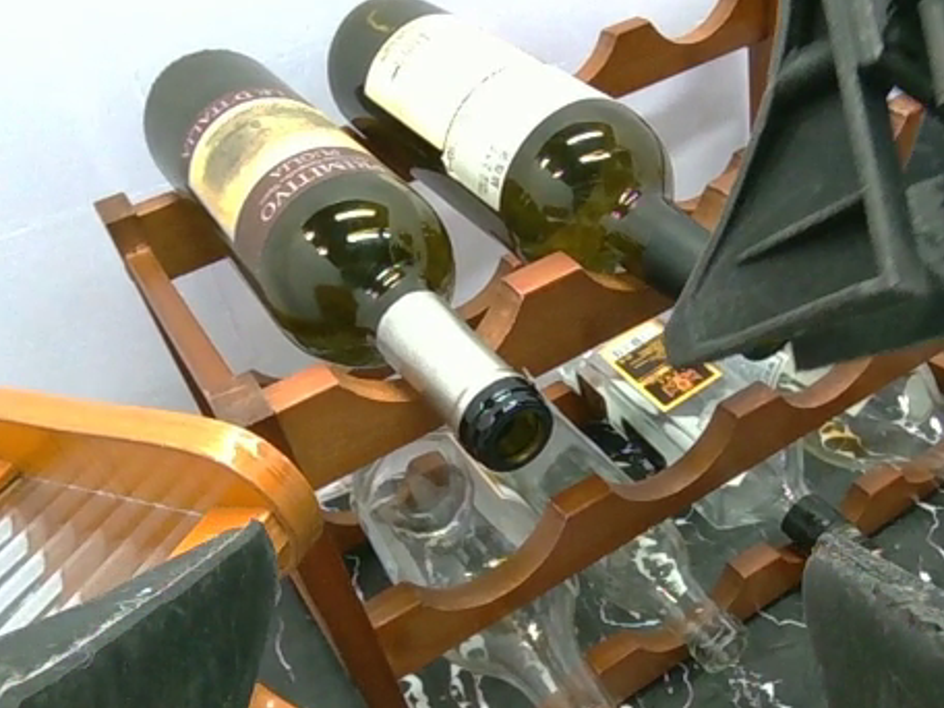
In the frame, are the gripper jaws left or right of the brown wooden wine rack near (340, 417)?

Right.

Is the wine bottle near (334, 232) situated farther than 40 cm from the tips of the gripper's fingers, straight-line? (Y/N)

N.

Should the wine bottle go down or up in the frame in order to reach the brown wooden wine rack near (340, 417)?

Down.

